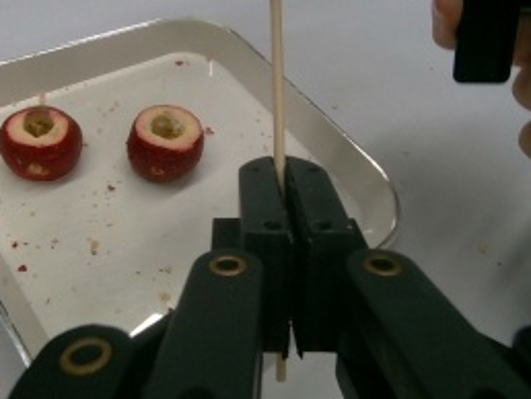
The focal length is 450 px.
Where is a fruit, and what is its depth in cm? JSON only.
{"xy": [40, 142], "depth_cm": 15.9}
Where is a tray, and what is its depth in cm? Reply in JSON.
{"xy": [85, 243], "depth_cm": 15.9}
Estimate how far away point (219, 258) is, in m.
0.072
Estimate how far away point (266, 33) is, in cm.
27.1
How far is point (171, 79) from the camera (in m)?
0.222
